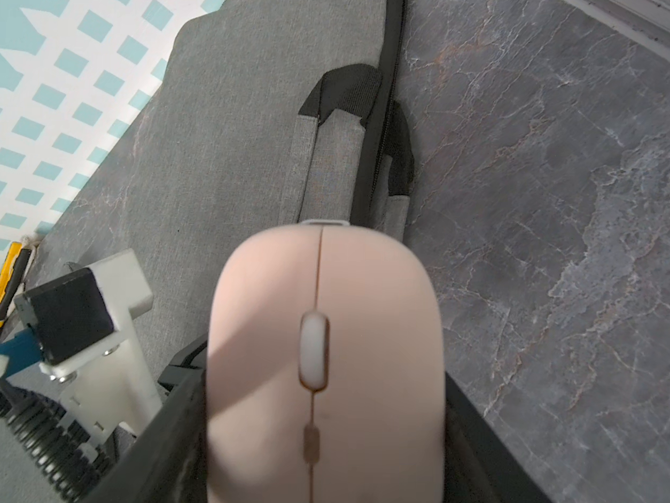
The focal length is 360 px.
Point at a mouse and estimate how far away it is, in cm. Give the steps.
Pixel: (325, 362)
Endpoints: (205, 374), (444, 374)
Size in pixels = 444 - 205 = 239 px
Actual size ≈ 5.3 cm
Distance = focal length × actual size / size in pixels = 360 × 5.3 / 239 = 8.0 cm
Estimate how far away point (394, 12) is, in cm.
29.0
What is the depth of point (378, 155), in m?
0.264
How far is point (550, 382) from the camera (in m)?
0.180
